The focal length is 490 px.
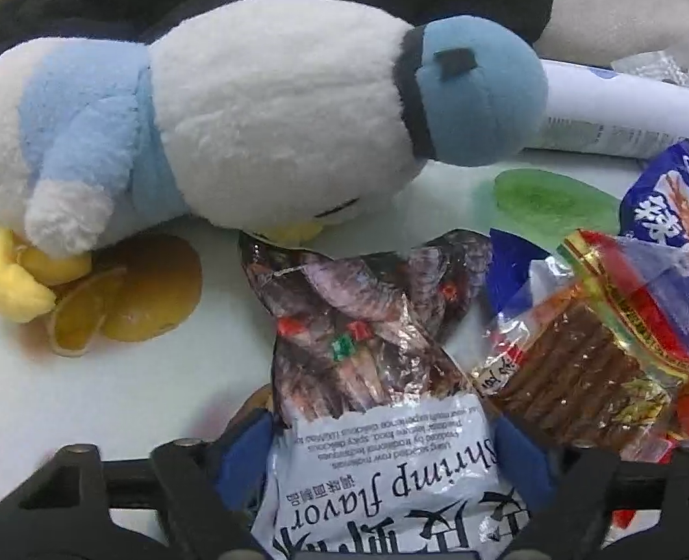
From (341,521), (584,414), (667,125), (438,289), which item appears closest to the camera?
(341,521)

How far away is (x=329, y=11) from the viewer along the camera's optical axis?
16.2cm

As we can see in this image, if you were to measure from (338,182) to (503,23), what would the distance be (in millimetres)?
270

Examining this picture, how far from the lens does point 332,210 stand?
0.663ft

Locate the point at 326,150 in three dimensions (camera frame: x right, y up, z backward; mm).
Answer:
(-7, 46, -168)

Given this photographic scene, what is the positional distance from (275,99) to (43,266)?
118 mm

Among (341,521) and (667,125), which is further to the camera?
(667,125)

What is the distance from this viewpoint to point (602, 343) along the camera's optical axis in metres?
0.155

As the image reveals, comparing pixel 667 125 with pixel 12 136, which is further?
pixel 667 125

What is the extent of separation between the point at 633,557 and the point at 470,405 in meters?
0.085

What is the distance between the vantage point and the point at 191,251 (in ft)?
0.746

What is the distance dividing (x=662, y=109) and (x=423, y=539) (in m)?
0.290

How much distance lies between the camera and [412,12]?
0.321 metres

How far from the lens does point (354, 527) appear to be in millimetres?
125

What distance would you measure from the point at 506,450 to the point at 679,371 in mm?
89

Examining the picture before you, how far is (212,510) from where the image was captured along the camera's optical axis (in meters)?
0.072

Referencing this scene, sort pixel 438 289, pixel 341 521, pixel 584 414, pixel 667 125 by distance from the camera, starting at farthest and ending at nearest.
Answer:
pixel 667 125, pixel 438 289, pixel 584 414, pixel 341 521

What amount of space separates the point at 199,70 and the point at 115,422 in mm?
133

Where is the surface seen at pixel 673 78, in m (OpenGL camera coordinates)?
(0.274, 0.177, -0.318)

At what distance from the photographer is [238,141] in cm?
16.0

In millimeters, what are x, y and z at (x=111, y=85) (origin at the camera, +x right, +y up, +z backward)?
(-87, 72, -155)

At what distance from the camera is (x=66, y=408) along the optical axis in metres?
0.170

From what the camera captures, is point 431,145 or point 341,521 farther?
point 431,145
